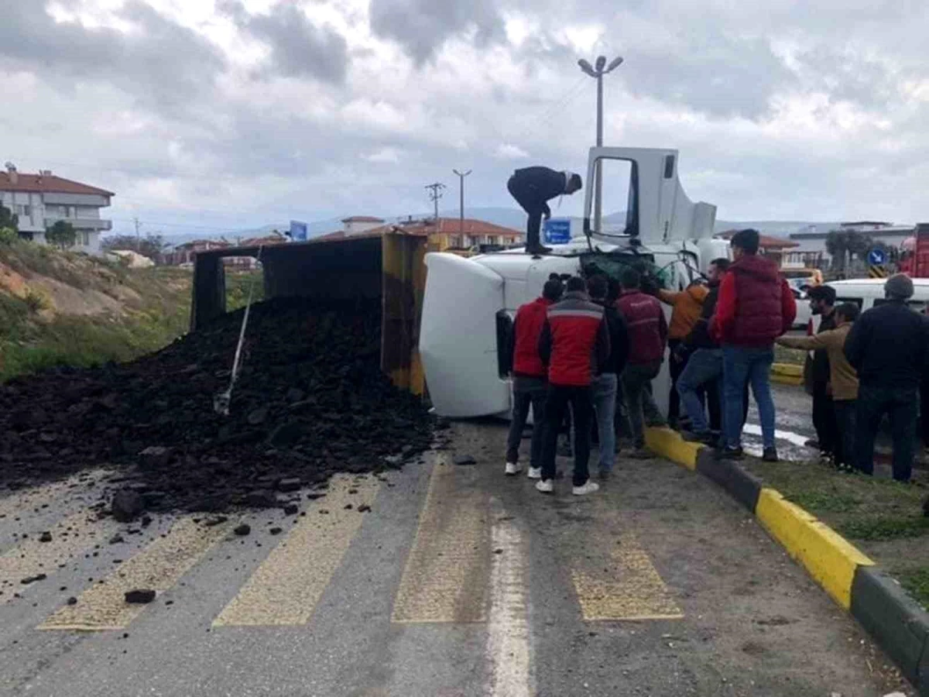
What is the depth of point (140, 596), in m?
5.148
